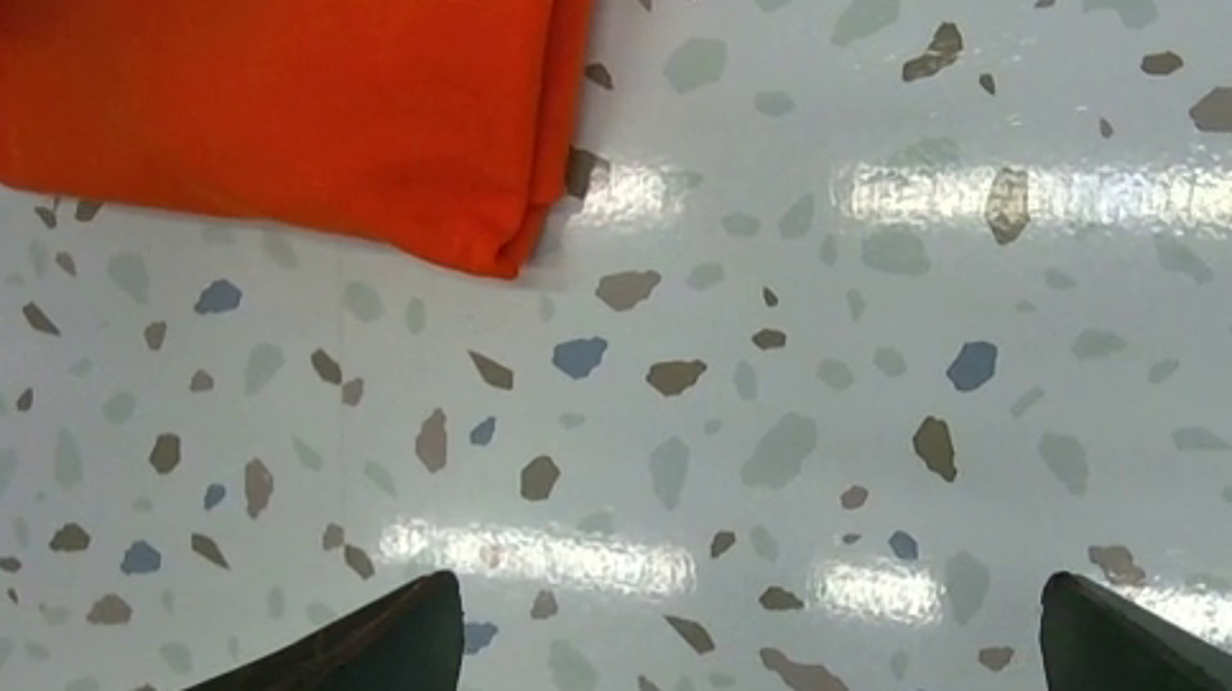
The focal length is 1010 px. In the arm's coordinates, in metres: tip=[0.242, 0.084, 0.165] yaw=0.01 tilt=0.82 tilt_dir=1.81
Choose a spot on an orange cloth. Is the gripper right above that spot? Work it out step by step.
Orange cloth: pixel (332, 42)
Spot straight below the gripper: (878, 496)
Offset right in the picture ~ -0.161 m
Offset up in the picture ~ 0.137 m
Picture right, in the arm's axes = (cos(yaw), sin(yaw)) = (cos(0.01), sin(0.01)) = (1.000, 0.010)
Picture up, in the arm's axes = (-sin(yaw), cos(yaw)) = (-0.010, 1.000)
Move = offset right * picture right + offset up * picture up = -0.161 * (1.000, 0.010) + 0.137 * (-0.010, 1.000) = (-0.162, 0.135) m
Goal = tip + move = (0.242, 0.084) + (-0.162, 0.135) = (0.080, 0.219) m
Length of the move = sqrt((-0.162)**2 + 0.135**2) = 0.211 m
Lined up (within 0.02 m)? 0.211 >= 0.02, so no
